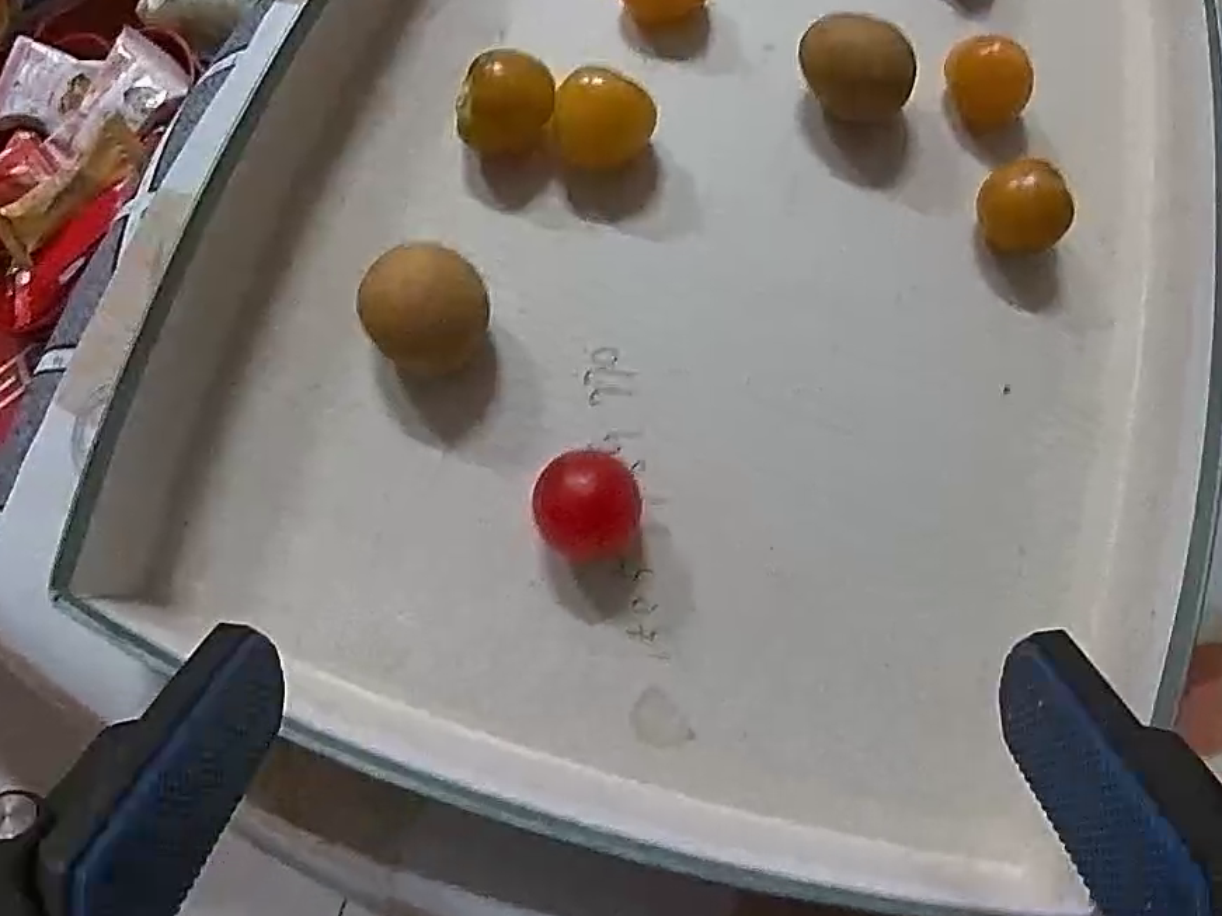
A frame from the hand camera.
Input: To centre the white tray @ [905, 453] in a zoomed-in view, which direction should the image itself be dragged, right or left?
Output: left
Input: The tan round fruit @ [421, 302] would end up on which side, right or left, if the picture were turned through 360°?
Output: left
